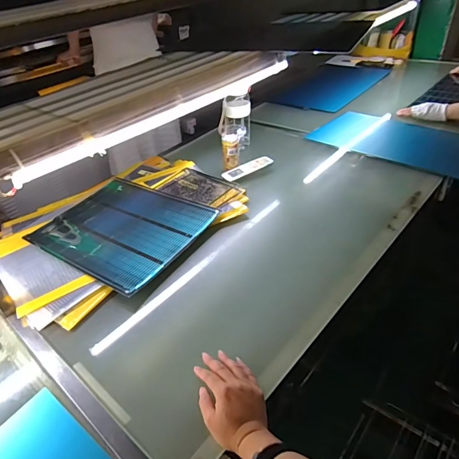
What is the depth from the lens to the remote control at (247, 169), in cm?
113.8
